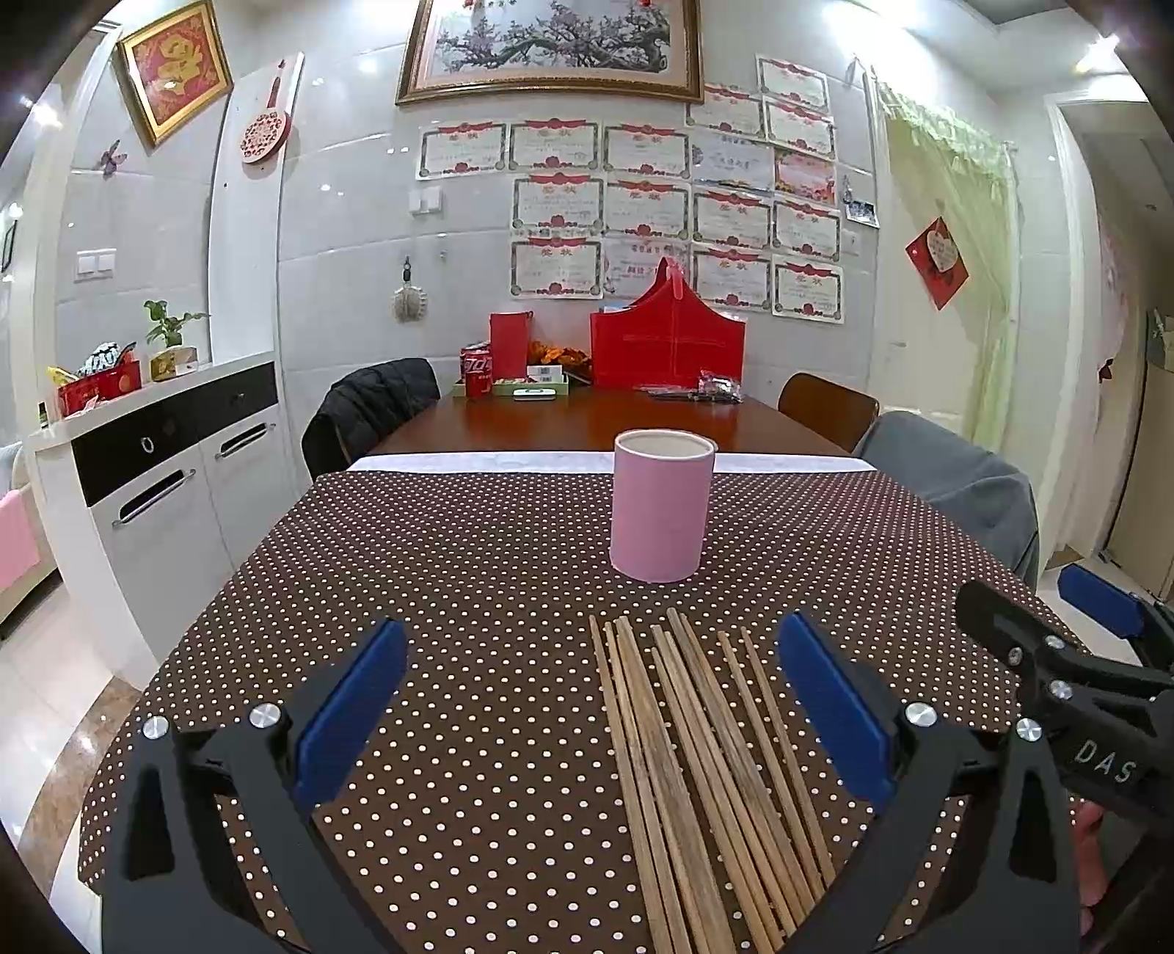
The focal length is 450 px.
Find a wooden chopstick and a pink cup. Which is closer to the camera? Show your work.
Wooden chopstick: at (760, 674), depth ≈ 26.4 cm
Pink cup: at (662, 468), depth ≈ 33.3 cm
Depths: 26.4 < 33.3
Closer: wooden chopstick
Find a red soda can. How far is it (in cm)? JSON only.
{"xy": [475, 359], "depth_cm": 99.5}
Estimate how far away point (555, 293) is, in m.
1.256
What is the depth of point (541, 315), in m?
1.278
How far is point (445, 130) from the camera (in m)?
1.011
